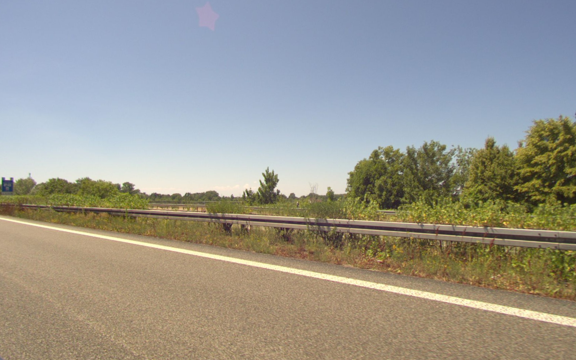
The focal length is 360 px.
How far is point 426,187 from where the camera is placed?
32579mm

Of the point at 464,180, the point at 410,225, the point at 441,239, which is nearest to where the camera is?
the point at 441,239

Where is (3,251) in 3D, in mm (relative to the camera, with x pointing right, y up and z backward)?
(-7513, -1847, -9403)

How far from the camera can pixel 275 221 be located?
10.1 m

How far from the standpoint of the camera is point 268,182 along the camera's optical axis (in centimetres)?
4584

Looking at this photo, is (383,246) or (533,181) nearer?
(383,246)

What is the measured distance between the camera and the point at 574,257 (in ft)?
18.9

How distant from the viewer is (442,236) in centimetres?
710

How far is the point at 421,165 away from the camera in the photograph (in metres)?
32.9

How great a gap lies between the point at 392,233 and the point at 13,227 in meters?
17.1

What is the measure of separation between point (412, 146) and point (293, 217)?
87.7ft

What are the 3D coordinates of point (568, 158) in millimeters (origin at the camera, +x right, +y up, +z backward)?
(19052, 1435, -24567)

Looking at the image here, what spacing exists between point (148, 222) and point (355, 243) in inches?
381

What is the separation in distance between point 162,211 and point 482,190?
935 inches

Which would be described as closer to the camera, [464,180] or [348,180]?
[464,180]

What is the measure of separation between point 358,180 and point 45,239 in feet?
95.7

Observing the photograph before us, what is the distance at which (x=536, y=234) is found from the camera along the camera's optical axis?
6.09 meters

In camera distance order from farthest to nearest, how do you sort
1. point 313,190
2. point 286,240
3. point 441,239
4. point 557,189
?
point 313,190
point 557,189
point 286,240
point 441,239

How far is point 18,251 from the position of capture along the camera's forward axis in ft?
30.7

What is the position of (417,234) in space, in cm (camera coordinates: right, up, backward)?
(269, -111, -745)

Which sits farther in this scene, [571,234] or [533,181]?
[533,181]

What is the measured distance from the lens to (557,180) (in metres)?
24.7

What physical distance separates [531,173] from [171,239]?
2593 cm
